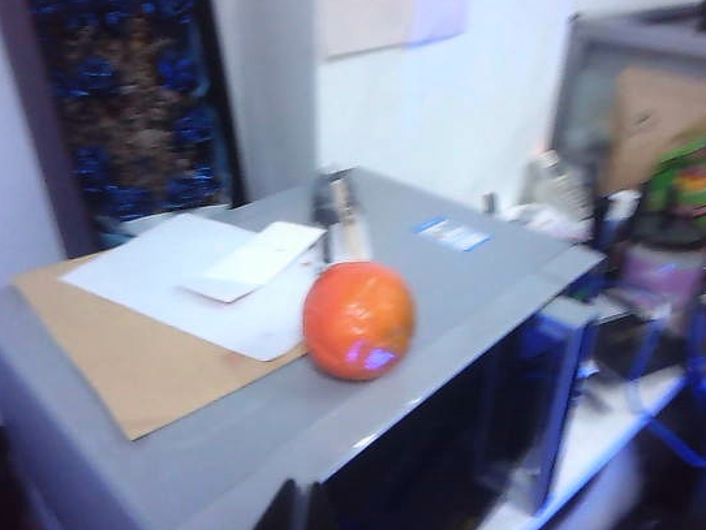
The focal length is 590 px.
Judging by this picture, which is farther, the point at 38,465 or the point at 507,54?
the point at 507,54

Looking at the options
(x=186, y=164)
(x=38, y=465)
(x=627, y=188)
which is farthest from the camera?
(x=627, y=188)

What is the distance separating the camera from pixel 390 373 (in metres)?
0.401

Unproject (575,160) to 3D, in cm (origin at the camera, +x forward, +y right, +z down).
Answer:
(135.5, 51.2, -24.0)

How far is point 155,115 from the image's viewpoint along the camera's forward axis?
0.721m

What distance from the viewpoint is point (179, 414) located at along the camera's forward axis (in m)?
0.358

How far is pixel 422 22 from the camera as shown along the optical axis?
843 millimetres

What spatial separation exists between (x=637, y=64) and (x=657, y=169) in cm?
27.9

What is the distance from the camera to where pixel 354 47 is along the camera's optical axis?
78.2 cm

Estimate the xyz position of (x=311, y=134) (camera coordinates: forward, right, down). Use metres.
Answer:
(0.810, -0.056, -0.179)

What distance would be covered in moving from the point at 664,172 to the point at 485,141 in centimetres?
31.6

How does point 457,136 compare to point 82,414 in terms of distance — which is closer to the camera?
point 82,414

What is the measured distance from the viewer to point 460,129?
100.0cm

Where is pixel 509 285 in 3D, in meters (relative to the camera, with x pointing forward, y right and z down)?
(0.503, 0.134, 0.018)

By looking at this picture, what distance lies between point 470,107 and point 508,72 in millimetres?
106

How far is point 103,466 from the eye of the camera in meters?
0.327

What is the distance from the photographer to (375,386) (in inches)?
15.35

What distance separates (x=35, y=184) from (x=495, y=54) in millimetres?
725

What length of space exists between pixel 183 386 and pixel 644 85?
1.072m

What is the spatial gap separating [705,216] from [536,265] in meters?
0.649

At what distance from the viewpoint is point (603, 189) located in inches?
45.94

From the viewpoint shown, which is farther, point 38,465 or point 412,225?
point 412,225

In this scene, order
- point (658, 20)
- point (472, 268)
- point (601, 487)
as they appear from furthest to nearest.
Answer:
point (658, 20), point (601, 487), point (472, 268)
